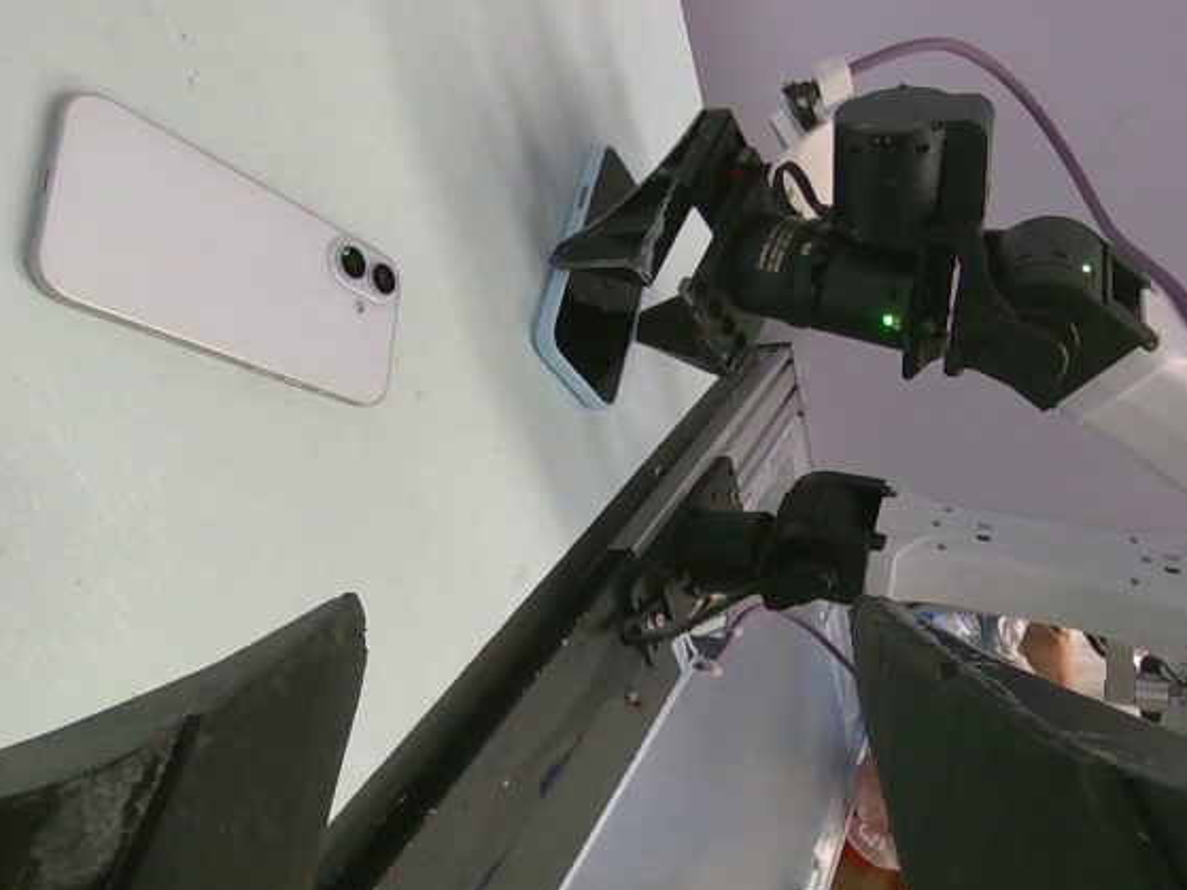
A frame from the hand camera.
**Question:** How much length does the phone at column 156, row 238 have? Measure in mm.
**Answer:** Physically, the phone at column 156, row 238 is about 143 millimeters in length.

